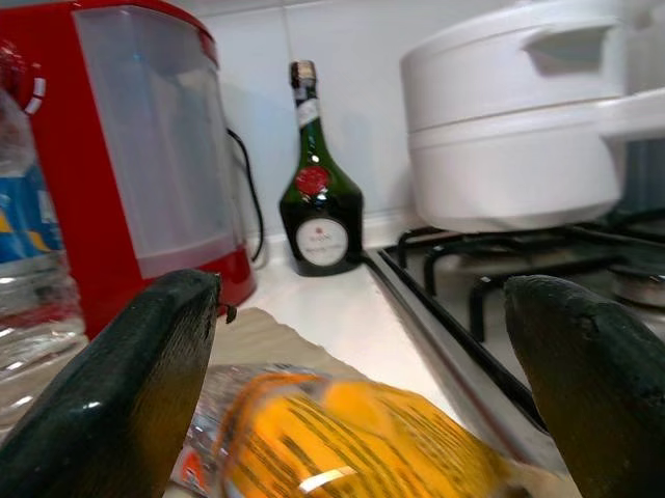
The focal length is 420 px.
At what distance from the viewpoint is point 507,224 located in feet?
1.157

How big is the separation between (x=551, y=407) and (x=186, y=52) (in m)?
0.410

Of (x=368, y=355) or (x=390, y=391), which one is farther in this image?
(x=368, y=355)

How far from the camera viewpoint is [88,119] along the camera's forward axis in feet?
1.097

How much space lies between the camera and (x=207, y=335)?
0.091 meters

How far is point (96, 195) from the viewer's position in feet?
1.132

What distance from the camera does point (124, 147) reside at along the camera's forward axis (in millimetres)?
345

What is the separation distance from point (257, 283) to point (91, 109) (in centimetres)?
25.2

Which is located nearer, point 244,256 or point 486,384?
point 486,384

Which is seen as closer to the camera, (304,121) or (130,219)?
(130,219)

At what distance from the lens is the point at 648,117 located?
30.6 centimetres

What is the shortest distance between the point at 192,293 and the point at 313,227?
400 millimetres

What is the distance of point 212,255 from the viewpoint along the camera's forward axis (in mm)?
396

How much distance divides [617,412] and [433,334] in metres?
0.221

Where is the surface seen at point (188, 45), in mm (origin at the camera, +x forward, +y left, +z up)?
(389, 132, 186)

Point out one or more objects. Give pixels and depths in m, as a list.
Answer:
- snack packet (343,440): 0.114 m

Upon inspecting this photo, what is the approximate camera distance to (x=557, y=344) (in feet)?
0.260

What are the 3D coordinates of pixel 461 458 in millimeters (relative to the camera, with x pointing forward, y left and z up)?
(116, -36, -58)
